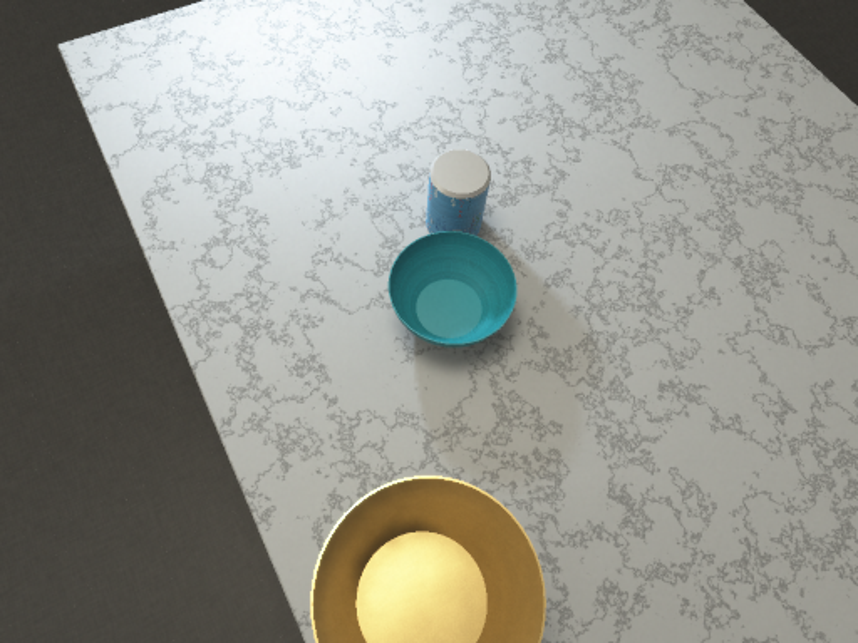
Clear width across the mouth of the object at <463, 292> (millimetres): 147 mm
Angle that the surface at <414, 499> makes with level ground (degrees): 82 deg
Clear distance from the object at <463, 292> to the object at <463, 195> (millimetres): 18 mm
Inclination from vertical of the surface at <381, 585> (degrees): 90 deg
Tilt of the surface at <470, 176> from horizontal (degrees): 0 deg
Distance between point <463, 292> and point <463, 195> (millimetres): 127 mm
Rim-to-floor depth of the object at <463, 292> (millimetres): 59 mm
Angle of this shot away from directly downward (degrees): 26 deg
